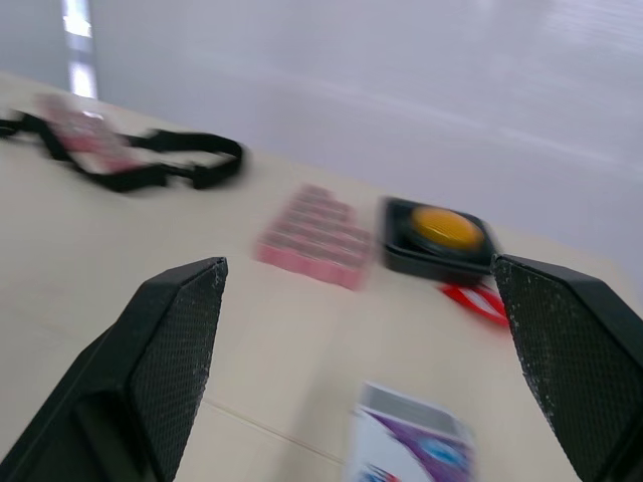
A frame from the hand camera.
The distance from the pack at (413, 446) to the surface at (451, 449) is 0.022m.
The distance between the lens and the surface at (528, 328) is 0.085m.
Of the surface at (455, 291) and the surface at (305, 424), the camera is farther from the surface at (455, 291).
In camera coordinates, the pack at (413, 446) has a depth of 0.226m.
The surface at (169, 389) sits 0.067m from the camera.
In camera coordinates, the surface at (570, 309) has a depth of 0.070m.
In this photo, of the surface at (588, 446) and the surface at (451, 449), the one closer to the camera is the surface at (588, 446).
